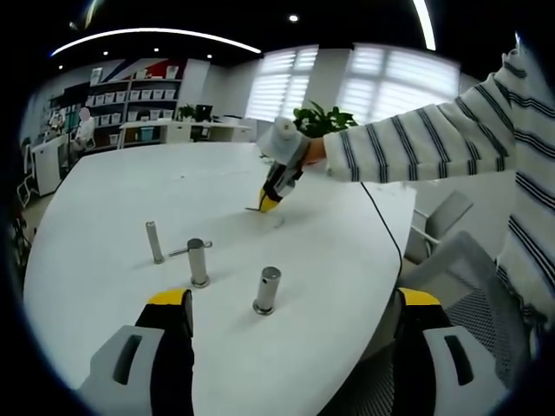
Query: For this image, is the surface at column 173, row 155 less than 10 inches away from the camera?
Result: no
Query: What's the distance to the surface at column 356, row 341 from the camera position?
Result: ~6.9 inches
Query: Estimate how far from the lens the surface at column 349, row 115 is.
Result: ~30.2 inches
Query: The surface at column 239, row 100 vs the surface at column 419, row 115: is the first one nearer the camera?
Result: no
